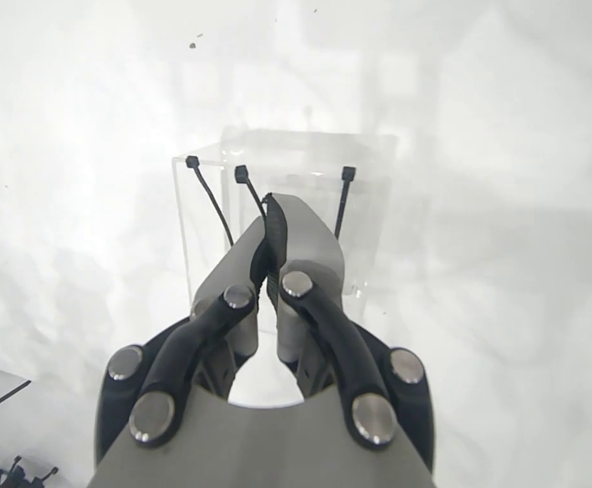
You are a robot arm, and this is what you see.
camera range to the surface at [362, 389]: 66mm
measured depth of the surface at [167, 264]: 207mm
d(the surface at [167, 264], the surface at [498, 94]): 209mm
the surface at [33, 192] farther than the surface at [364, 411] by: 138mm
